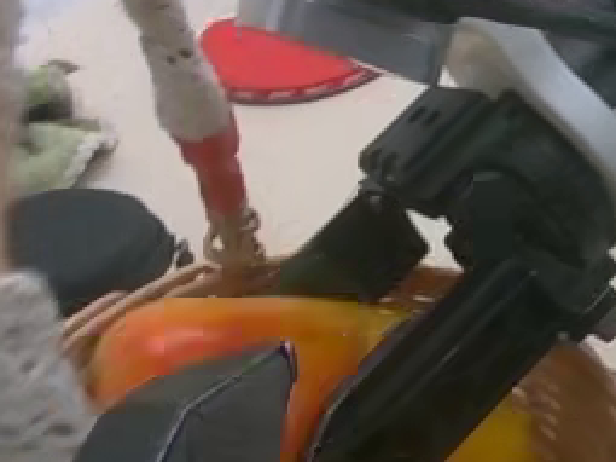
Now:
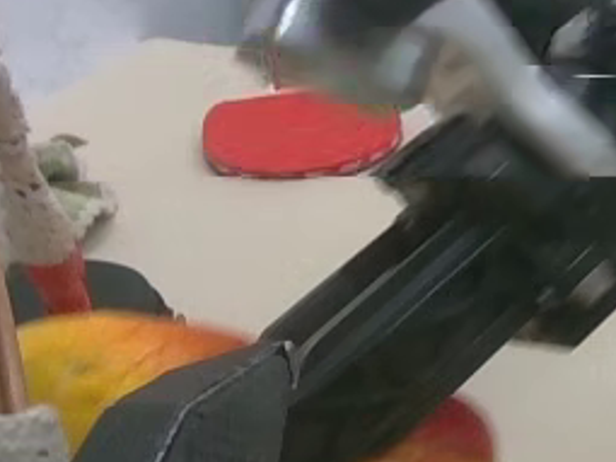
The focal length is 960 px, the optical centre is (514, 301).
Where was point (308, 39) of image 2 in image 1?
moved
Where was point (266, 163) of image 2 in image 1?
[269, 86]
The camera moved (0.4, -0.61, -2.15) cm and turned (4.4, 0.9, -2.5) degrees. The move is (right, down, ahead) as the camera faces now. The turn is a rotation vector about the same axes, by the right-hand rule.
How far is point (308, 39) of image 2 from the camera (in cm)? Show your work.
In image 1: it moved, so can't triangulate
Depth by eye ≈ 18.1 cm
